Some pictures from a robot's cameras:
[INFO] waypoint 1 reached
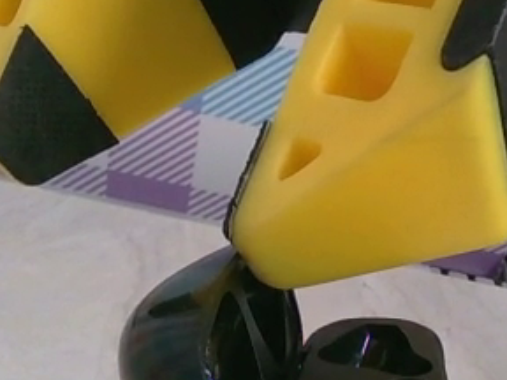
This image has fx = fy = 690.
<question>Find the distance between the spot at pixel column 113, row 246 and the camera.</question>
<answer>63.4 cm</answer>
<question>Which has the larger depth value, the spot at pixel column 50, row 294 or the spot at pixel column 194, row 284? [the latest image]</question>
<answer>The spot at pixel column 50, row 294</answer>
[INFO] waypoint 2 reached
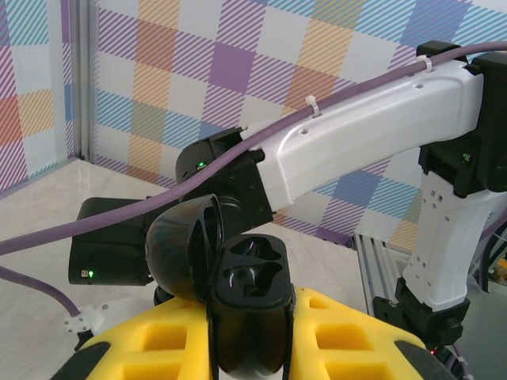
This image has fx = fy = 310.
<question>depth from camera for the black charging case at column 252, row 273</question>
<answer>8.7 cm</answer>
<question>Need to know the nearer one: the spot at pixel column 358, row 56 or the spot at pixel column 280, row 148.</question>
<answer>The spot at pixel column 280, row 148</answer>
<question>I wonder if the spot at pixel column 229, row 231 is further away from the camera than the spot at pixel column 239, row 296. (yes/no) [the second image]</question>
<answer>Yes</answer>
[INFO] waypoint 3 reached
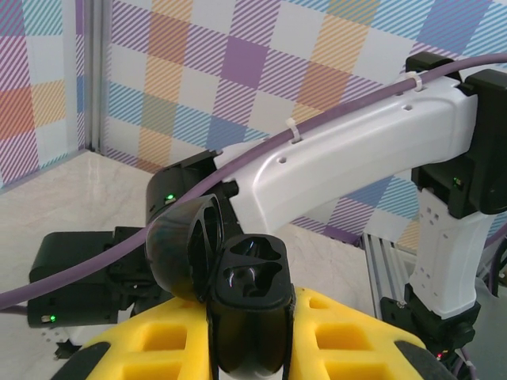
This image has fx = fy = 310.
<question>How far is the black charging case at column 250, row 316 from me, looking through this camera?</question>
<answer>6.7 cm</answer>
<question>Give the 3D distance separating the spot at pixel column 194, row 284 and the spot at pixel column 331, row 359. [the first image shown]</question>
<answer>2.2 cm</answer>
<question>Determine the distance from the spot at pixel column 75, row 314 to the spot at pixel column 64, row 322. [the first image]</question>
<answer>1.2 cm</answer>
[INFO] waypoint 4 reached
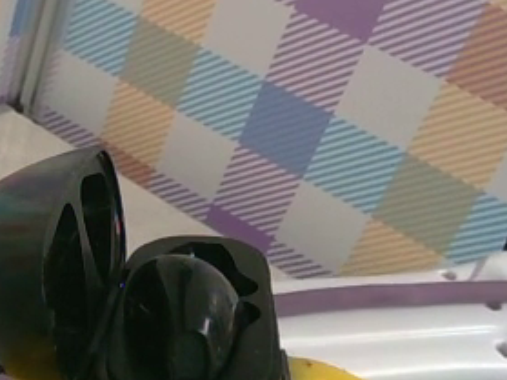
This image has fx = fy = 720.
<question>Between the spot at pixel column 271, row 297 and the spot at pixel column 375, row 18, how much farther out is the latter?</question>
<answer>66.6 cm</answer>
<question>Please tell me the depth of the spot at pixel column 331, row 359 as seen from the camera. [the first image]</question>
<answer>9.2 cm</answer>
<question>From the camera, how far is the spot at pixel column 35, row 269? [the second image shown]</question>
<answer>46.4 cm</answer>
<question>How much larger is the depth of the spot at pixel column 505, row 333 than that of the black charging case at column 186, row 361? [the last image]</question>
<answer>16.4 cm</answer>
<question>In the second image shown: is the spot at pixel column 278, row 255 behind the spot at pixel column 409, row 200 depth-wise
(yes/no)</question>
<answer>No</answer>
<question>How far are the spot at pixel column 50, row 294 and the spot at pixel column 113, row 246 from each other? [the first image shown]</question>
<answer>7.7 cm</answer>
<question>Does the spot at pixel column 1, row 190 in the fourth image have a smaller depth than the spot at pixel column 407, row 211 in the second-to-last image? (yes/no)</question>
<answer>Yes</answer>
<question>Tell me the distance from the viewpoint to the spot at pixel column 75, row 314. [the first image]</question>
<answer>56.2 cm</answer>
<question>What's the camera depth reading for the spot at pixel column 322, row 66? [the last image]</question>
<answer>79.2 cm</answer>
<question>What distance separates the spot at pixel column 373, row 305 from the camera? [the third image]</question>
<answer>57.2 cm</answer>
